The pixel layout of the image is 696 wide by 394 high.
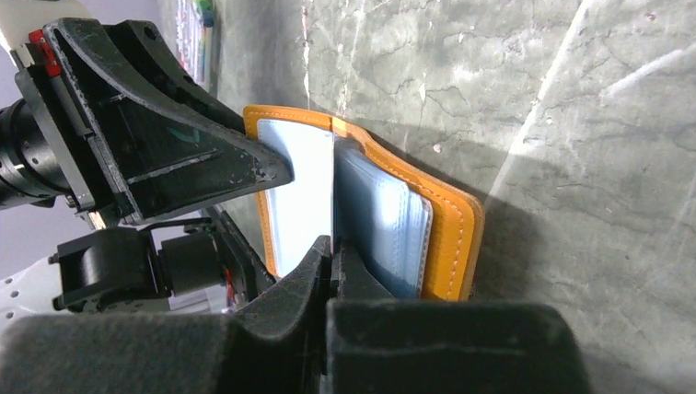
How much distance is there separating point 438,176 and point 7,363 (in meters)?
0.108

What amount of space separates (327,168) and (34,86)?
0.457ft

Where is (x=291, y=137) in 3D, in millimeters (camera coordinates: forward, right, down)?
(186, -26, -28)

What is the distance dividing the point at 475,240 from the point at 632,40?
54mm

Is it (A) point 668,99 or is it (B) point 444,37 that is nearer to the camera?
(A) point 668,99

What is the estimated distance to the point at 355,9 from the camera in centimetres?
14.4

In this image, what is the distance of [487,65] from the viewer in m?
0.099

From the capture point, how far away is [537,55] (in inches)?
3.42

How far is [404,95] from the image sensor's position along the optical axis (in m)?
0.129

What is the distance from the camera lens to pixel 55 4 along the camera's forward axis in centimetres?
20.3

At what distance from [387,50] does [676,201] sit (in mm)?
92

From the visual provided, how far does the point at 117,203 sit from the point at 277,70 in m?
0.109

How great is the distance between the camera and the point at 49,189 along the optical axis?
0.733 feet

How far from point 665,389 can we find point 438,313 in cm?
7.5

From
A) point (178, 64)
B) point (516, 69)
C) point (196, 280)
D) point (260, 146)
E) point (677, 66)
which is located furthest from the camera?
point (196, 280)

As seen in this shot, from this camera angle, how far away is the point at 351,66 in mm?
154

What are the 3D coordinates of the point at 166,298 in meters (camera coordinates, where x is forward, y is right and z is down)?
(0.397, -0.181, 0.101)

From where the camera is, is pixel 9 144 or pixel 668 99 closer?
pixel 668 99

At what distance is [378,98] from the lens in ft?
0.467

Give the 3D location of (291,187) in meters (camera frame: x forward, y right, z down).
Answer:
(0.202, -0.028, -0.005)

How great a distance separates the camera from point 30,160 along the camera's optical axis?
21.2cm

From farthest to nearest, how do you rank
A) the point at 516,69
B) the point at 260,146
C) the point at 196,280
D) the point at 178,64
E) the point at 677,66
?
the point at 196,280 → the point at 178,64 → the point at 260,146 → the point at 516,69 → the point at 677,66

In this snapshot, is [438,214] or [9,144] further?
[9,144]
